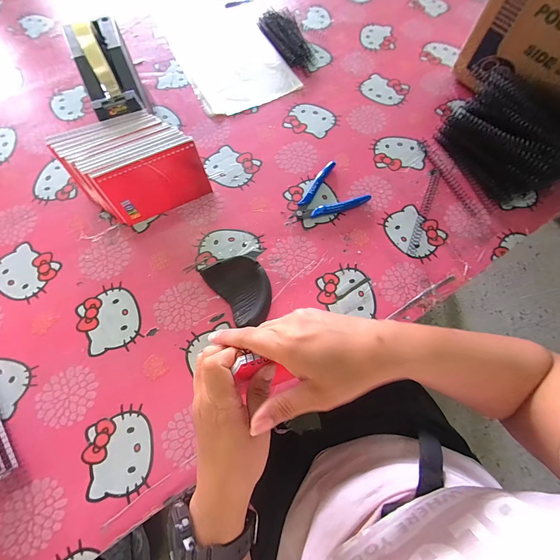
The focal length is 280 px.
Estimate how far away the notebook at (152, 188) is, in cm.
37.9
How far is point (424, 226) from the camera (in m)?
0.409
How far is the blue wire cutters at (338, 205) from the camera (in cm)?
41.0
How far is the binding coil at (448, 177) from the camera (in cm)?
43.1
